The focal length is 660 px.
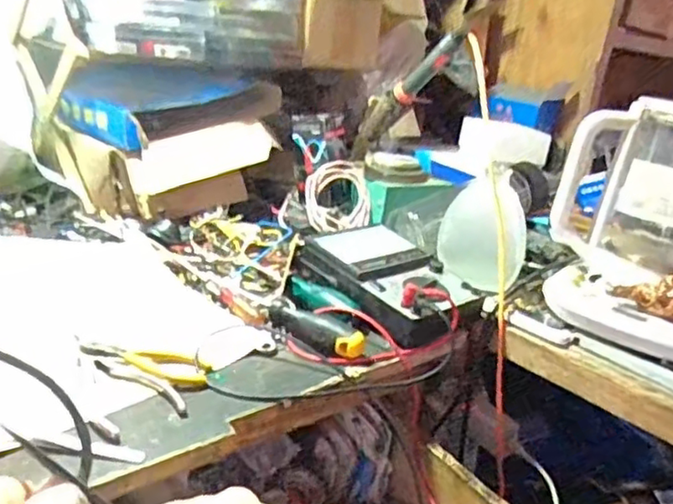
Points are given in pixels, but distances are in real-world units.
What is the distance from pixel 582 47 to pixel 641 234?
0.485 meters

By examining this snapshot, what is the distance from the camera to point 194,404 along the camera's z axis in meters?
0.495

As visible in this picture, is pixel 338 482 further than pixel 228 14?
No

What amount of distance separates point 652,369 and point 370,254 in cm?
29.5

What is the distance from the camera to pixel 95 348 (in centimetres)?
51.9

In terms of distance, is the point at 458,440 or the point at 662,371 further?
the point at 458,440

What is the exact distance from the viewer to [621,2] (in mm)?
1060

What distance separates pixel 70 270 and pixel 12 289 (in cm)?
5.5

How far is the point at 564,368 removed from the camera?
606 mm

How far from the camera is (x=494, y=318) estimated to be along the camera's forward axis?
0.656 m

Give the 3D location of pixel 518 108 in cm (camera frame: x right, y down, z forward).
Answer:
(30.9, -24.4, 111.4)

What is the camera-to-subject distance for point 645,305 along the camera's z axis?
60.6 cm

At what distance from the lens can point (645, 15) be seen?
47.90 inches

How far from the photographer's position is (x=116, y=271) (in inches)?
25.54

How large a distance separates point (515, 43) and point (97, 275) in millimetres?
890

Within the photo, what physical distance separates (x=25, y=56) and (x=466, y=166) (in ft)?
2.044

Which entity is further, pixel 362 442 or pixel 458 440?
pixel 458 440

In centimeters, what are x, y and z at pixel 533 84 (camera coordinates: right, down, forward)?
(36.1, -30.7, 120.2)

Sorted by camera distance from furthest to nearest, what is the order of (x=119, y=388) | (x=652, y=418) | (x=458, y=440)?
(x=458, y=440) → (x=652, y=418) → (x=119, y=388)

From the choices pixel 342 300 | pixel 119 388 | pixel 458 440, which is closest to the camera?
pixel 119 388

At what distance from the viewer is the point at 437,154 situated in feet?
3.306

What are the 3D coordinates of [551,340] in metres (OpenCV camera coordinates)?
(0.204, 0.084, 0.621)

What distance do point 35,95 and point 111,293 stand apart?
0.406 meters
